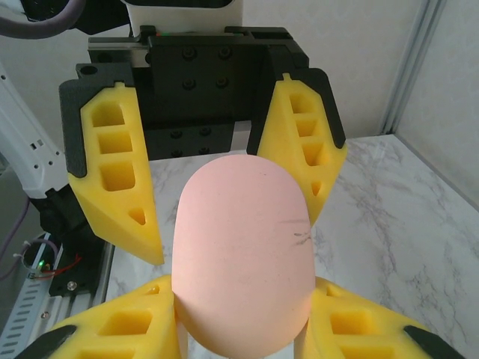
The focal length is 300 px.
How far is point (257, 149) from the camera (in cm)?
15.7
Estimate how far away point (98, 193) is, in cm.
9.5
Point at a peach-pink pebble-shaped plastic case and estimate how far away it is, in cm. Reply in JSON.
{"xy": [243, 272], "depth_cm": 7.8}
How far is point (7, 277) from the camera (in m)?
0.489
